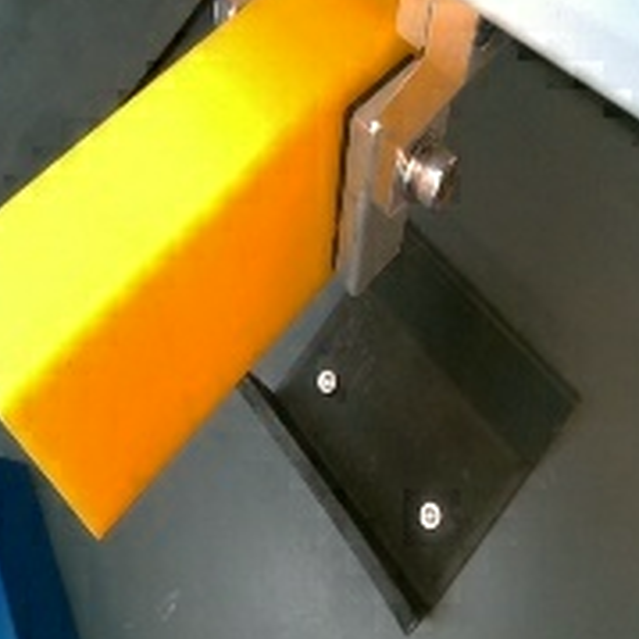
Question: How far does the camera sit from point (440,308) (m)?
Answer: About 0.291 metres.

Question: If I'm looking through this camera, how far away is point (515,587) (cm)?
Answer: Close to 27.5 centimetres.

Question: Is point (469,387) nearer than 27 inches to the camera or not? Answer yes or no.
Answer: yes

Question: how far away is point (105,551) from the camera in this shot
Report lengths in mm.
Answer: About 333 millimetres from the camera.

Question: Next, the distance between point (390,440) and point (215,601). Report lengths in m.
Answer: Just about 0.119 metres.

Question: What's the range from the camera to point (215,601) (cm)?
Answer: About 30.9 centimetres.

